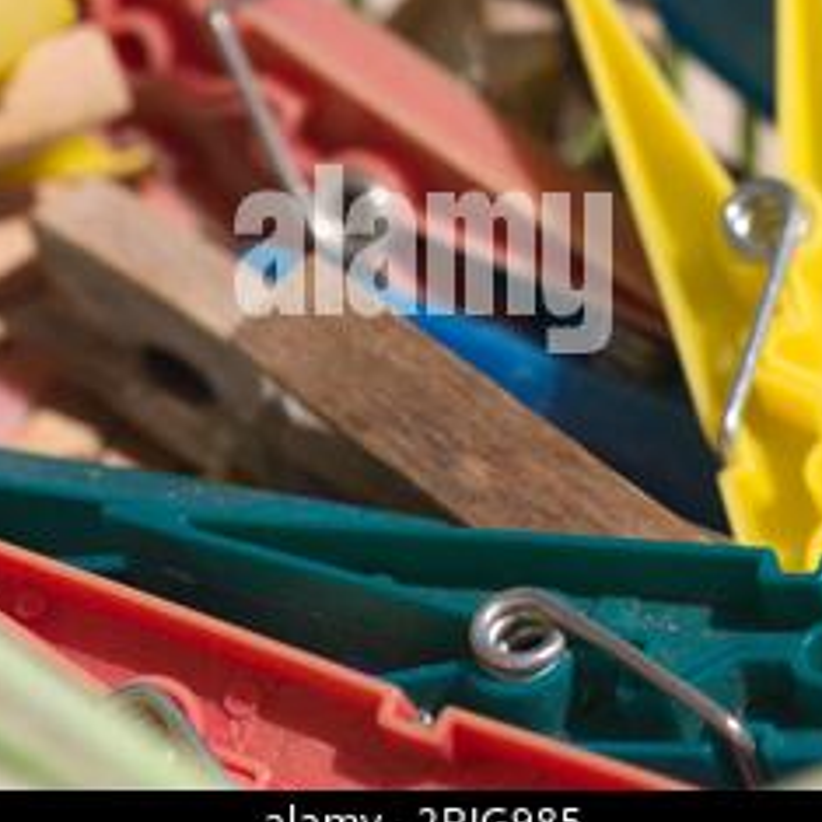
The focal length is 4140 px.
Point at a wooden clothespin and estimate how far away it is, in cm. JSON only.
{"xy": [337, 376], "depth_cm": 27.2}
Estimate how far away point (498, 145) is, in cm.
30.7
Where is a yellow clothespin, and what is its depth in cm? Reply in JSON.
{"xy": [802, 271], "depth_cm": 27.7}
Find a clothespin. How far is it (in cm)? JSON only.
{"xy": [232, 676], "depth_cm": 24.7}
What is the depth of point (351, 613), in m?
0.25
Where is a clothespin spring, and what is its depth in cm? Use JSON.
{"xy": [543, 641], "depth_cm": 24.5}
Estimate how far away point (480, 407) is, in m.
0.27
